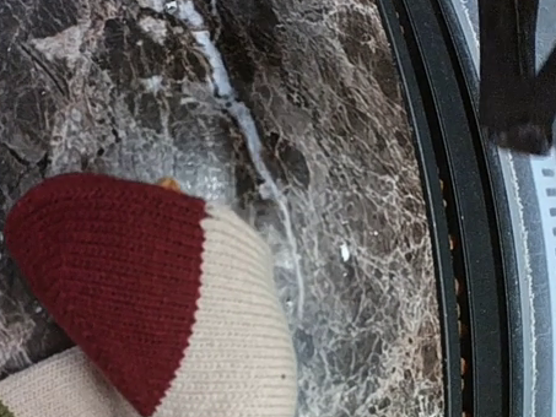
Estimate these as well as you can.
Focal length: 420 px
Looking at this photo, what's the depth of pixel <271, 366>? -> 7.5 cm.
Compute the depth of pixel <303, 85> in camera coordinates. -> 13.9 cm.
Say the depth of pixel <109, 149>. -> 10.6 cm.
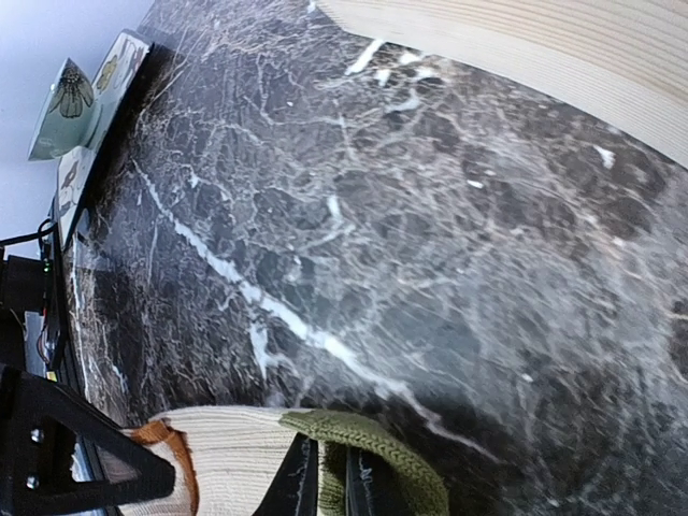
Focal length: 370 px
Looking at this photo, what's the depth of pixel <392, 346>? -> 9.8 cm.
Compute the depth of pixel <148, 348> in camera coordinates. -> 18.0 cm.
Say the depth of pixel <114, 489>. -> 11.6 cm.
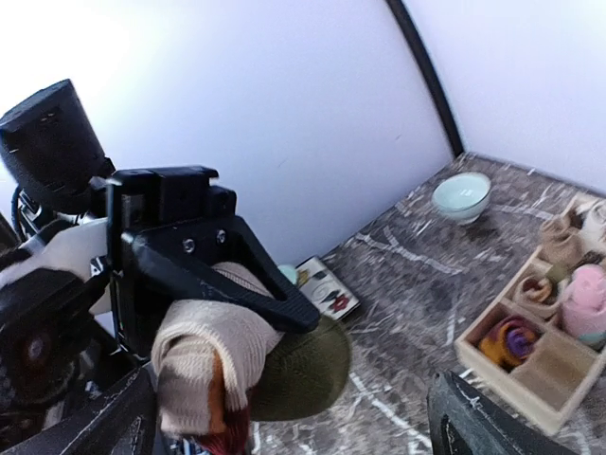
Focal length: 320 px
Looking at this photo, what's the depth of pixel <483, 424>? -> 6.2 cm.
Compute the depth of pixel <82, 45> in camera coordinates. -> 47.7 cm.
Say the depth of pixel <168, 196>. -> 14.5 cm.
